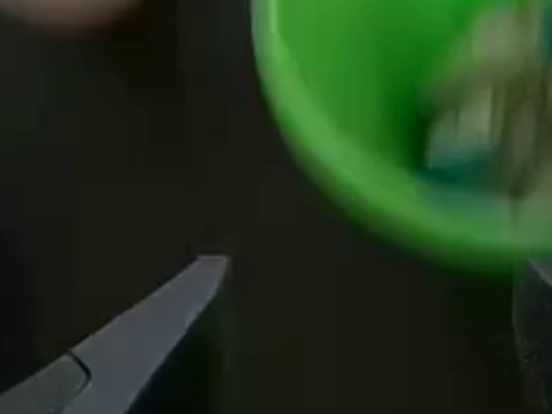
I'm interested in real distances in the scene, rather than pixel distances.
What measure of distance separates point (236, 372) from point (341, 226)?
7.7 cm

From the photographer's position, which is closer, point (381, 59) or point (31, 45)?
point (381, 59)

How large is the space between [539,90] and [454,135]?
35 mm

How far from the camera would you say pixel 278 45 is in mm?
220

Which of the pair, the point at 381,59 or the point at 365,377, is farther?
the point at 365,377

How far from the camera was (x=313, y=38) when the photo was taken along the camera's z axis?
0.237 meters

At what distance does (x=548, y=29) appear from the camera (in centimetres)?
27.6

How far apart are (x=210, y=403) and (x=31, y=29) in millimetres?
390

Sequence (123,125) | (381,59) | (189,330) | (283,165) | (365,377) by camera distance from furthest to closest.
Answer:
(123,125) > (283,165) > (365,377) > (381,59) > (189,330)

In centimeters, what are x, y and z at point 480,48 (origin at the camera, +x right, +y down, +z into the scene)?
(7.9, -6.1, 28.7)

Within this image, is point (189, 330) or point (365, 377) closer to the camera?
point (189, 330)

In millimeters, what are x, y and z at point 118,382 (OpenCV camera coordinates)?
(-14, 15, 69)

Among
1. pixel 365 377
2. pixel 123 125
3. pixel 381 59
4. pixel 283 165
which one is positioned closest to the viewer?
pixel 381 59

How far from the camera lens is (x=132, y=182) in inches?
15.03

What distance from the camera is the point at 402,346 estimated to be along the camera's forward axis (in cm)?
31.1

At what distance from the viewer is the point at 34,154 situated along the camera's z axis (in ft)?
1.342

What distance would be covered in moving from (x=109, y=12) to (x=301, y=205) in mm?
164

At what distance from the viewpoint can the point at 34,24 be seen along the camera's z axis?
43.8cm

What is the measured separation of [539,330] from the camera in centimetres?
9.5

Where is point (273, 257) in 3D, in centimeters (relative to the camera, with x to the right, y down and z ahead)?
(0.0, 2.2, 34.3)

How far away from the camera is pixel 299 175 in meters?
0.350

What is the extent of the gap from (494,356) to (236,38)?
199mm

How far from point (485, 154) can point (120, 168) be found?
0.189m
